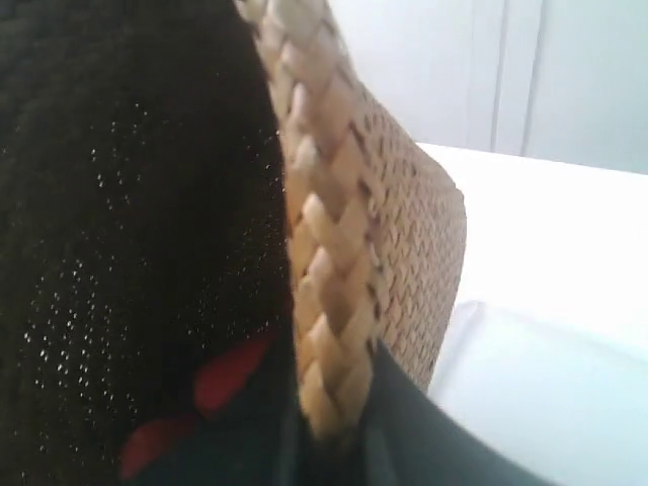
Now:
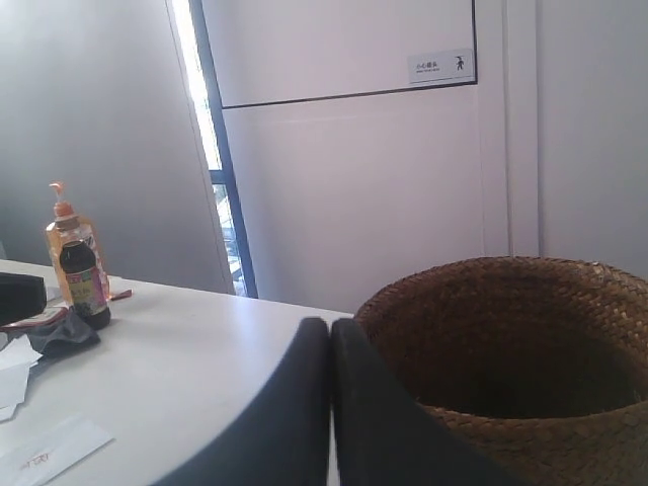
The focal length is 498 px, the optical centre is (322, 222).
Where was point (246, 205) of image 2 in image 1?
out of view
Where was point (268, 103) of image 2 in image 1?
out of view
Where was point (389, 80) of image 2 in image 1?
out of view
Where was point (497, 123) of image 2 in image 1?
out of view
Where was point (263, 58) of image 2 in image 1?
out of view
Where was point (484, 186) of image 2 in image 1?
out of view
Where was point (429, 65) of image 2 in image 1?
out of view
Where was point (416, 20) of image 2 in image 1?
out of view
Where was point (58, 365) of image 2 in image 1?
out of view
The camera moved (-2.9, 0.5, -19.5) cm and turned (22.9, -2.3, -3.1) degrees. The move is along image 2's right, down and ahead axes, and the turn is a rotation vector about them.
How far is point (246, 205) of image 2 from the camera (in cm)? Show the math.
In image 1: out of view, so can't triangulate
Estimated depth ≈ 158.4 cm
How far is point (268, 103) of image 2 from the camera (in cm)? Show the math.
In image 1: out of view, so can't triangulate
Estimated depth ≈ 141.0 cm
